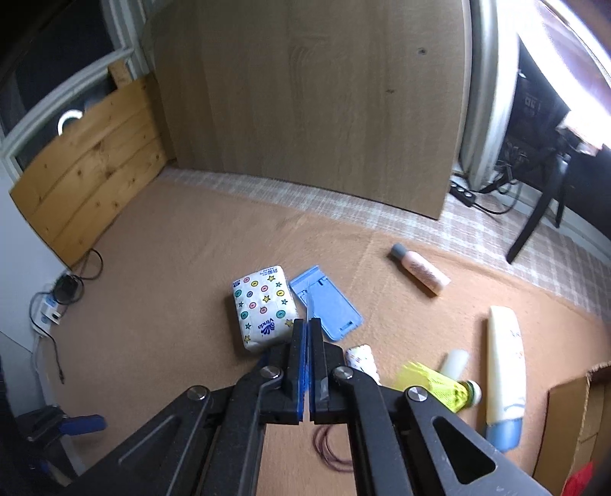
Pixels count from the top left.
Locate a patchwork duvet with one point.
I don't see the patchwork duvet anywhere in the frame.
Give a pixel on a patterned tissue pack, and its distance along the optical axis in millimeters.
(264, 309), 207 mm
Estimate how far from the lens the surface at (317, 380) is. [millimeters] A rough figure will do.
It's about 75 mm away.
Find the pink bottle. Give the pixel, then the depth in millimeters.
(420, 269), 218 mm
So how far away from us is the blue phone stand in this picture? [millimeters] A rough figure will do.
Close to 226 mm.
